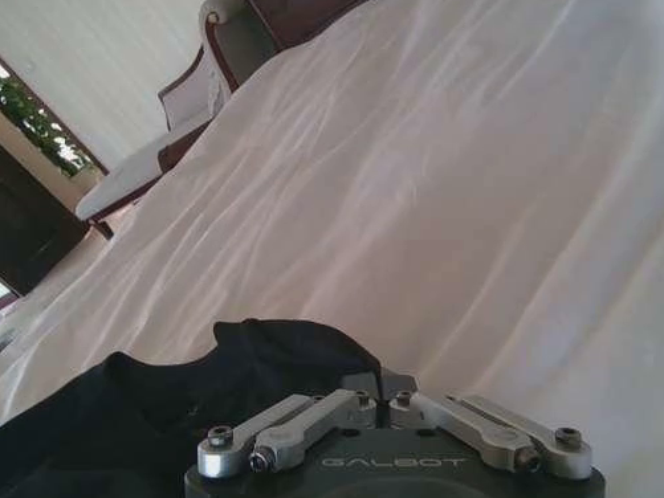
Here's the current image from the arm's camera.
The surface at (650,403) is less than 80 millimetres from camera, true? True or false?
false
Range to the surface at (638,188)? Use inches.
11.1 inches
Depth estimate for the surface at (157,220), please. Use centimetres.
82.7 centimetres
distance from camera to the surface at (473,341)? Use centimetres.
27.6 centimetres
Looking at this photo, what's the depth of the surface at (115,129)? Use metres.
4.139 metres
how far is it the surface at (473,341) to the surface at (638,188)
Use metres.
0.126 metres
